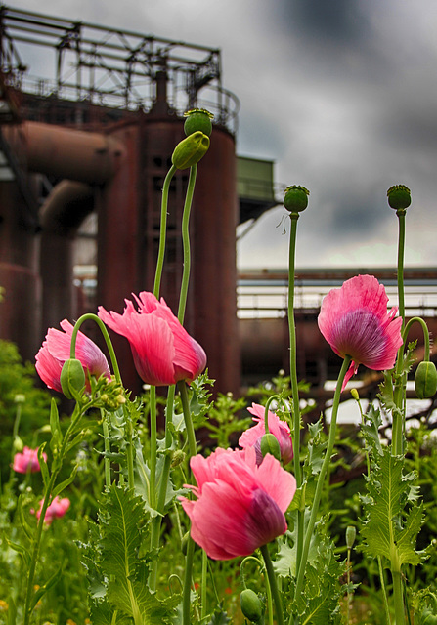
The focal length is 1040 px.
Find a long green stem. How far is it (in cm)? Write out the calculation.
Location: (294, 386)
Edge pixels: (291, 213), (297, 570)
Apparent size = √((297 − 291)² + (570 − 213)²) = 357 px
Real size ≈ 30.9 cm
Depth = focal length × real size / apparent size = 1040 × 30.9 / 357 = 90.0 cm
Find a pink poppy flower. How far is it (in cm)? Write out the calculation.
Location: (238, 502)
Edge pixels: (205, 551), (269, 455)
Apparent size = √((269 − 205)² + (551 − 455)²) = 115 px
Real size ≈ 8.3 cm
Depth = focal length × real size / apparent size = 1040 × 8.3 / 115 = 75.1 cm
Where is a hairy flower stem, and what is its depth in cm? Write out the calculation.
Location: (152, 388)
Edge pixels: (152, 575), (172, 165)
Apparent size = √((172 − 152)² + (575 − 165)²) = 410 px
Real size ≈ 37.7 cm
Depth = focal length × real size / apparent size = 1040 × 37.7 / 410 = 95.6 cm
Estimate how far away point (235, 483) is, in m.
0.754
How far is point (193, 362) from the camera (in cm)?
84.0
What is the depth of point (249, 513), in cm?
75.3
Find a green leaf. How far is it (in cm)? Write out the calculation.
Location: (127, 560)
Edge pixels: (111, 486), (142, 624)
Apparent size = √((142 − 111)² + (624 − 486)²) = 141 px
Real size ≈ 11.9 cm
Depth = focal length × real size / apparent size = 1040 × 11.9 / 141 = 87.8 cm
